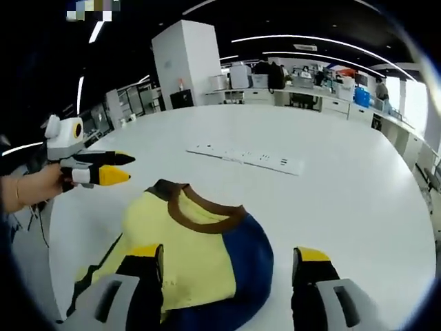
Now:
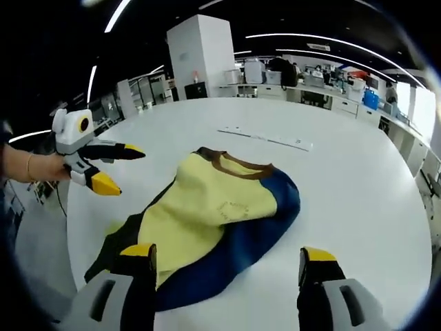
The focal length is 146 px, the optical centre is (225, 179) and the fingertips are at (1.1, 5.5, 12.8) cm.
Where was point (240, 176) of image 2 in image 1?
[198, 227]
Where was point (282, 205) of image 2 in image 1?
[245, 285]
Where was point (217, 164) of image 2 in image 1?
[173, 206]
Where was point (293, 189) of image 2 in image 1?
[265, 256]
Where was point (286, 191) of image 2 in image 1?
[255, 259]
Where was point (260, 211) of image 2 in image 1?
[209, 294]
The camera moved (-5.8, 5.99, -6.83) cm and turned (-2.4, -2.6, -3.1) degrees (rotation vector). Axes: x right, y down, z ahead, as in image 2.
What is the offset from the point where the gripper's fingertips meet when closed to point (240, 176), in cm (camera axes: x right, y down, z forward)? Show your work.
Same point in image 1: (198, 227)
Lens distortion: small
With the camera's turn undone = (198, 227) rotated by (2.4, 2.6, 3.1) degrees = (203, 219)
Parallax in y = 219 - 176 = 43 px
Pixels from centre = 219 - 179 = 40 px
Depth = (focal length * move down - pixels from centre * move ahead) / parallax = (146 * 5.99 - 40 * (-6.83)) / 43 = (874.54 - (-273.2)) / 43 = 1147.74 / 43 = 26.7 cm
Right of the camera = (x - centre x) * depth / focal length = (240 - 225) * 26.7 / 146 = 2.7 cm
Down from the camera = (y - centre y) * depth / focal length = (176 - 179) * 26.7 / 146 = -0.5 cm
Offset = (right, down, depth) - fingertips = (2.7, -0.5, 26.7) - (1.1, 5.5, 12.8) = (1.6, -6.0, 13.9) cm
If I closed now, would that point be between the fingertips? no
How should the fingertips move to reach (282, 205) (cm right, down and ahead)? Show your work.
Same point in image 1: (245, 285)
Lens distortion: too large to triangulate
Estimated depth ≈ 18.0 cm
Right of the camera ≈ 7.5 cm
Down from the camera ≈ 3.5 cm
Offset = (right, down, depth) - fingertips = (7.5, 3.5, 18.0) - (1.1, 5.5, 12.8) = (6.4, -2.0, 5.2) cm
If I closed now, would that point be between the fingertips? no
